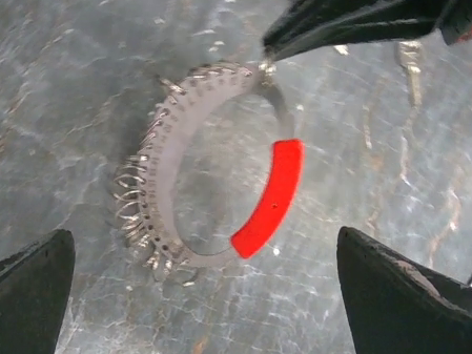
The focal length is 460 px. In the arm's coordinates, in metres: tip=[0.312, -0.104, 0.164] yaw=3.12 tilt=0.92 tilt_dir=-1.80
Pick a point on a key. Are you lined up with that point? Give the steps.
Key: at (407, 61)
Spot straight below the gripper: (145, 211)
Offset right in the picture ≈ 0.208 m
Offset up in the picture ≈ 0.115 m
Picture right, in the arm's axes = (cos(yaw), sin(yaw)) = (cos(3.12), sin(3.12)) = (-1.000, 0.022)
Picture up, in the arm's axes = (-sin(yaw), cos(yaw)) = (-0.022, -1.000)
Move = offset right × picture right + offset up × picture up = 0.208 × (-1.000, 0.022) + 0.115 × (-0.022, -1.000) = (-0.211, -0.110) m
Goal = tip + move = (0.312, -0.104) + (-0.211, -0.110) = (0.101, -0.214) m
Distance to move = √((-0.211)² + (-0.110)²) = 0.238 m
Lined up (within 0.02 m)? 0.238 ≥ 0.02, so no
